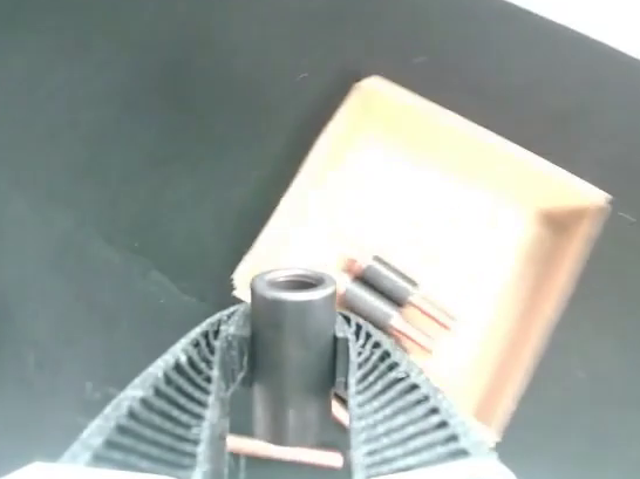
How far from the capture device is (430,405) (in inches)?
3.78

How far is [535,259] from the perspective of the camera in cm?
33.1

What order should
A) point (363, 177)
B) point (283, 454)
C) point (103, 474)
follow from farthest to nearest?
point (363, 177)
point (283, 454)
point (103, 474)

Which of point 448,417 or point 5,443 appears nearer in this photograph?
point 448,417

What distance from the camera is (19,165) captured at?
35.1 cm

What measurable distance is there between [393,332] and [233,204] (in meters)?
0.130

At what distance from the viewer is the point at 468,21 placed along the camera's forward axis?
1.225ft

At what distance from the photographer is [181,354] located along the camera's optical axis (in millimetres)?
108

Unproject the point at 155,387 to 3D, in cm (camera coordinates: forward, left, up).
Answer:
(9.8, 3.1, -2.8)

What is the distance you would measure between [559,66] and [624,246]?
130mm

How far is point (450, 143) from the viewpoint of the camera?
1.088ft

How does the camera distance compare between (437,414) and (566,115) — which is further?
(566,115)

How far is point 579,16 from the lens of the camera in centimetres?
37.1

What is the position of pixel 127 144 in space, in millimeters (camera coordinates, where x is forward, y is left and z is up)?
(355, 129, 63)

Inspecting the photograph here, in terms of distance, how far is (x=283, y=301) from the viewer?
0.374ft

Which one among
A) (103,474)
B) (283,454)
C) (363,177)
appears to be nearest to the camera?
(103,474)

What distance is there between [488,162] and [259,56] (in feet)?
0.561

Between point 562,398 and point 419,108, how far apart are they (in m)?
0.191

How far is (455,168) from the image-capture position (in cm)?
34.4

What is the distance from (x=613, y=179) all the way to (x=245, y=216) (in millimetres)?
240

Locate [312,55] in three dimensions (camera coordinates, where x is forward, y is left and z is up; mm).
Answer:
(369, 5, 128)

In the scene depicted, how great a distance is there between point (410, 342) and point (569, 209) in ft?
0.417
